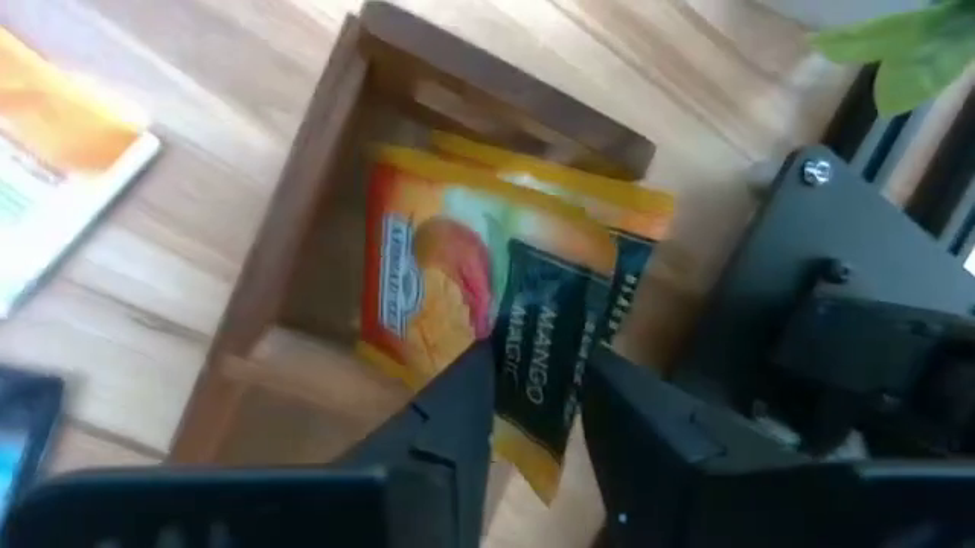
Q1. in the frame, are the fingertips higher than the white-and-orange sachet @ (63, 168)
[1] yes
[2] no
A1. 2

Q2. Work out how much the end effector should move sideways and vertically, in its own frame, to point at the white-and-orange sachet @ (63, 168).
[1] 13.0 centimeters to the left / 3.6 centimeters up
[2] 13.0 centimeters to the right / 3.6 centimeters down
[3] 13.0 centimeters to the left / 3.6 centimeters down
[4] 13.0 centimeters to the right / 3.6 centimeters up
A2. 1

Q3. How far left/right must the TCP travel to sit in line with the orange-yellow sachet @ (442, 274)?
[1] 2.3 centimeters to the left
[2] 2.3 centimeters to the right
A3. 1

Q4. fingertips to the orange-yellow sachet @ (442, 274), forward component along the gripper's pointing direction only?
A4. 1.0 centimeters

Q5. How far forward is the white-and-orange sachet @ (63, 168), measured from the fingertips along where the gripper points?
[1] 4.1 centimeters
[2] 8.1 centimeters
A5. 1

